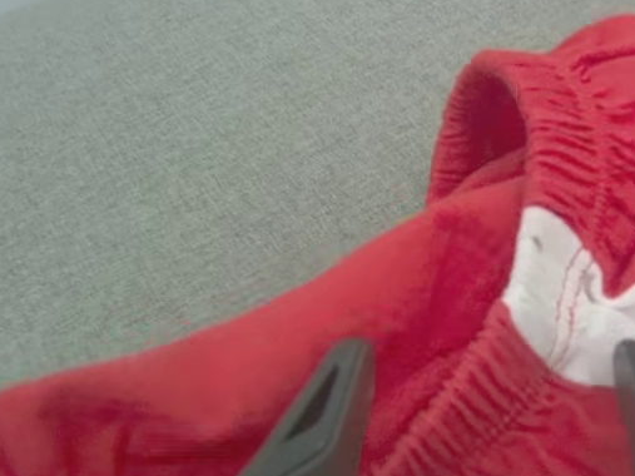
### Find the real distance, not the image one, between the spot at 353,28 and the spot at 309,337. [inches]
~6.4 inches

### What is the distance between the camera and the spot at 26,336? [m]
~0.179 meters

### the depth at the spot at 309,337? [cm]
~11.7 centimeters

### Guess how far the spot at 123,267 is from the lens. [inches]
~7.4 inches

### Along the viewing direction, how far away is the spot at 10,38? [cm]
~28.6 centimeters

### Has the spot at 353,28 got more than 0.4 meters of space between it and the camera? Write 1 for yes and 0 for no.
0

